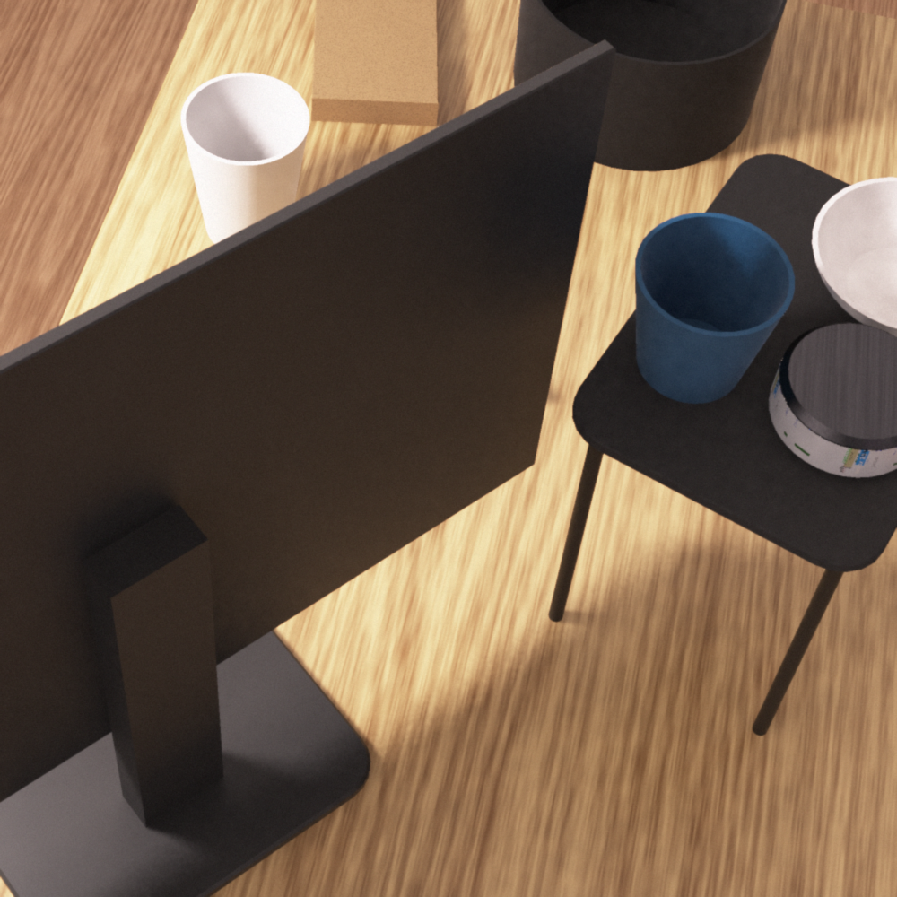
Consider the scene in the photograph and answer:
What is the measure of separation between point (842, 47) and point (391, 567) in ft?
2.069

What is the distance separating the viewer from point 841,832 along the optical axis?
1.133m

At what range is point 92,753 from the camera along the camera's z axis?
1116mm

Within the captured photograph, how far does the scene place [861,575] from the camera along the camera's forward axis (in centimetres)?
123.9

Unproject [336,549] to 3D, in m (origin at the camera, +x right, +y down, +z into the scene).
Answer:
(-0.064, 0.058, 1.058)

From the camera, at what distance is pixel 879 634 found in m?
1.214

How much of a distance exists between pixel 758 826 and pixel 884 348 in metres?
0.315

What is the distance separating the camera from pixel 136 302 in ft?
2.513

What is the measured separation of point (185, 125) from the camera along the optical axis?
4.191 feet

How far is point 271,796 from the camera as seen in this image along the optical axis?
1109 millimetres

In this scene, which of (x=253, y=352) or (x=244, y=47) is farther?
(x=244, y=47)

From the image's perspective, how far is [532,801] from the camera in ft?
3.706

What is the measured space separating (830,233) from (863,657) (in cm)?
29.8

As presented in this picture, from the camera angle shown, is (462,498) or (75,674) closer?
(75,674)

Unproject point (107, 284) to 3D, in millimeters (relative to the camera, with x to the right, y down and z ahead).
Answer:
(-245, -118, 1334)

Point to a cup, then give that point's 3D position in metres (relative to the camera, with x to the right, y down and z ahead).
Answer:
[246,134], at (-0.147, -0.228, 1.348)

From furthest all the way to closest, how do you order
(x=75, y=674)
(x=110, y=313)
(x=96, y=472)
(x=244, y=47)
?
(x=244, y=47) > (x=75, y=674) > (x=96, y=472) > (x=110, y=313)

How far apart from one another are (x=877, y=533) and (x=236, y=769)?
0.408m
